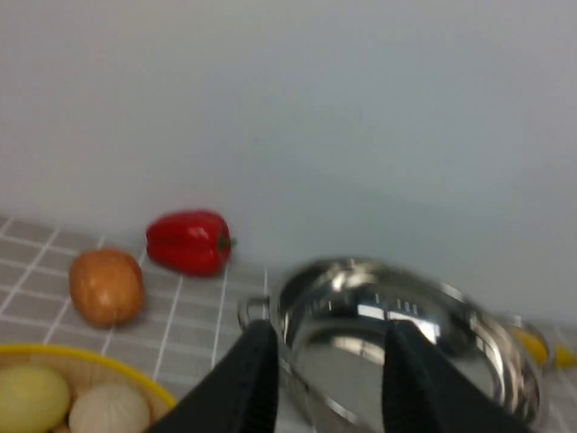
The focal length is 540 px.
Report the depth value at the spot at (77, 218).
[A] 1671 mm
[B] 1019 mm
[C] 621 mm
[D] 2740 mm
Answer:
C
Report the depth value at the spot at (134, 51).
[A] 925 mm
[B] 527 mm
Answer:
B
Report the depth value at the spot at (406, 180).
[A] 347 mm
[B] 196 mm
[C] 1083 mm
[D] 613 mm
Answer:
D
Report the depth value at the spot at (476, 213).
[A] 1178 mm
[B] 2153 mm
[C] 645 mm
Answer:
C
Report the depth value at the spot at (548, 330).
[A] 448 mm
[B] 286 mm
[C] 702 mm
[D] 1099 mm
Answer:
C
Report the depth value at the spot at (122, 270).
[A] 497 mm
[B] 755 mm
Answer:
A
